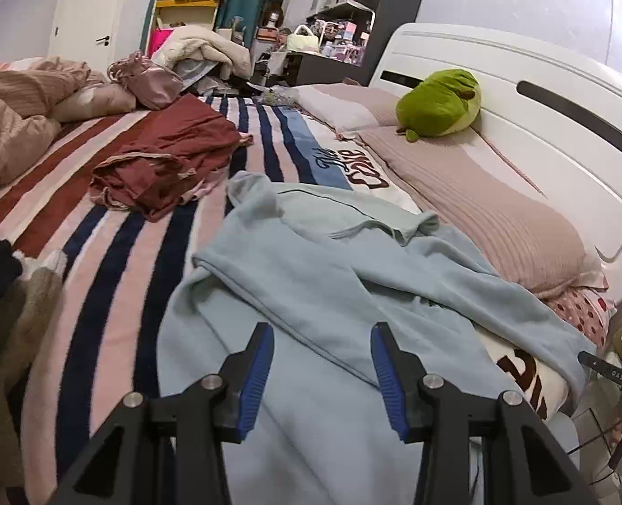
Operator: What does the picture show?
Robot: A bed with striped bedding, pillows, a green plush toy and scattered clothes, seen past dark gripper fingers with blue pads in a cluttered room.
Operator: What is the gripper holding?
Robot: The gripper isn't holding anything; its fingers are open.
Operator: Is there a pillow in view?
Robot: Yes, there is.
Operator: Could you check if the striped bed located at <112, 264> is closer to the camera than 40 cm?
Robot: Yep
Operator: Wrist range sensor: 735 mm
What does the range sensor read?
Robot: The wrist range sensor reads 735 mm.
